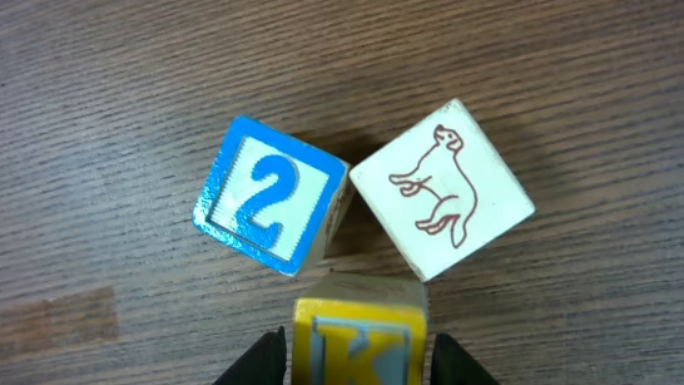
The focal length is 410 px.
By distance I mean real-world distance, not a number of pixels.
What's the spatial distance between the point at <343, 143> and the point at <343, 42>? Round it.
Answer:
3 cm
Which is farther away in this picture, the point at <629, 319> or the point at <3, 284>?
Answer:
the point at <3, 284>
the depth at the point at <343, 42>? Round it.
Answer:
12 cm
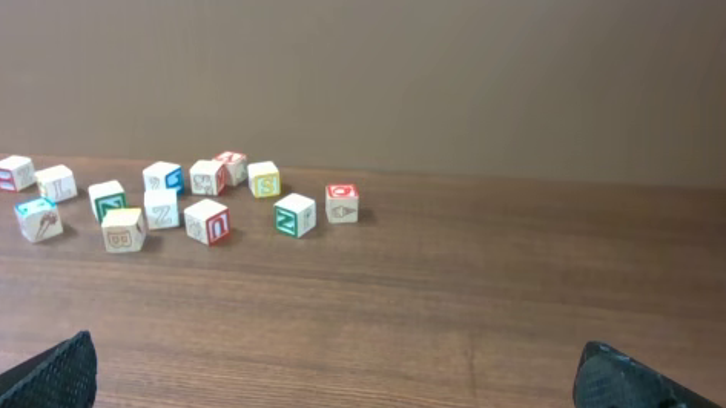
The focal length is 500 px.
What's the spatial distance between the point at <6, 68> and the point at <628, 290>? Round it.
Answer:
73 cm
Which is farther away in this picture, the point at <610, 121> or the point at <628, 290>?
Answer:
the point at <610, 121>
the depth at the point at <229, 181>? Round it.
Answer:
58 cm
